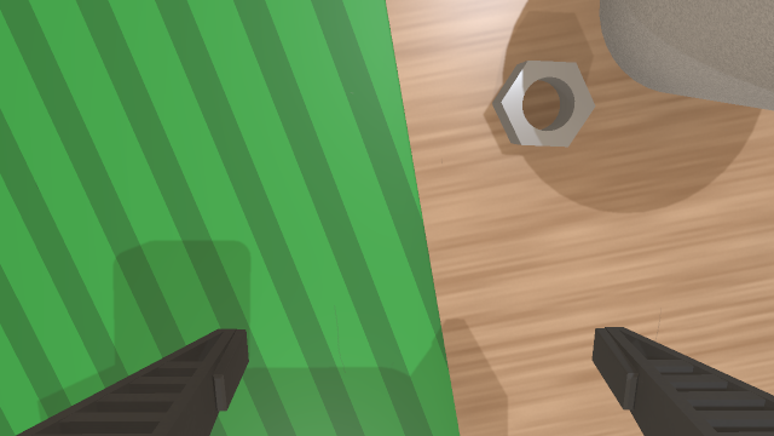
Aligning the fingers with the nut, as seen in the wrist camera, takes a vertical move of 44 millimetres up.
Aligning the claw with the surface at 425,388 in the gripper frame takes 6 millimetres right and 60 millimetres down.
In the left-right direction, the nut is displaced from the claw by 50 millimetres right.
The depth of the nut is 181 millimetres.
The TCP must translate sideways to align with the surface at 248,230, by 54 millimetres left.
